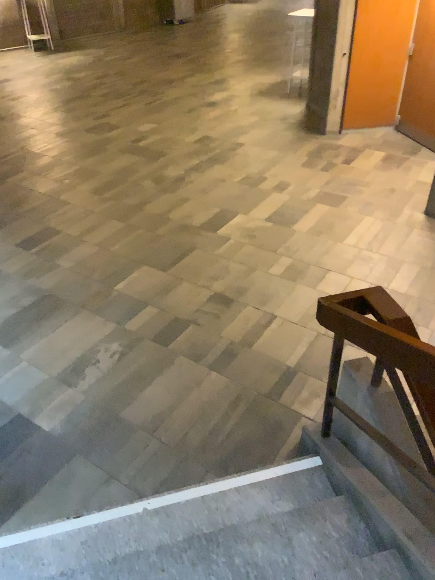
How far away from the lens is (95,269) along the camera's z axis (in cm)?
411

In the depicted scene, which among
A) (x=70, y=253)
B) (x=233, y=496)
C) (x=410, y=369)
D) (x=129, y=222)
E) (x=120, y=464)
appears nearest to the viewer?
(x=410, y=369)

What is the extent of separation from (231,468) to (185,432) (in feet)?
1.17

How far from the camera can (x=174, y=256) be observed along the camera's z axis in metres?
4.25

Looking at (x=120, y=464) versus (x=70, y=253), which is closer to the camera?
(x=120, y=464)

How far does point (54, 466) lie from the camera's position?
259 centimetres

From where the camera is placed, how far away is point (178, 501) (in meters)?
2.30

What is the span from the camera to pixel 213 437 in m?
2.73

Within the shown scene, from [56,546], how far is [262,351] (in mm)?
1689

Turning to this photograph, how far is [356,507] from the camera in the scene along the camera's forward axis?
2072mm

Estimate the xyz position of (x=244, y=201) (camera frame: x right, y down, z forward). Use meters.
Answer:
(0.29, -0.85, 4.97)

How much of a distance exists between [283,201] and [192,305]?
6.05 feet

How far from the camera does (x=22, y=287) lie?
3.92 metres

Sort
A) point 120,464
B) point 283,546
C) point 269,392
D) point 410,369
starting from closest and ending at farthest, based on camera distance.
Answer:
1. point 410,369
2. point 283,546
3. point 120,464
4. point 269,392

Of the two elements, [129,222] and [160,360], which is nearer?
[160,360]

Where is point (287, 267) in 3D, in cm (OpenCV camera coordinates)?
(60, -14, 405)

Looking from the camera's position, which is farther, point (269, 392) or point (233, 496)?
point (269, 392)

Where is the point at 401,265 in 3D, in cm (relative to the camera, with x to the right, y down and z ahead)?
(155, -16, 404)

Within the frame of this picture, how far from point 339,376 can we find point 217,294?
5.08 feet

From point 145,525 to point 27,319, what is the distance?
1969mm

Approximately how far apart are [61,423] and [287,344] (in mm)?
1540

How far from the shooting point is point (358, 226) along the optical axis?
4.56m

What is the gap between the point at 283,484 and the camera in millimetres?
2320
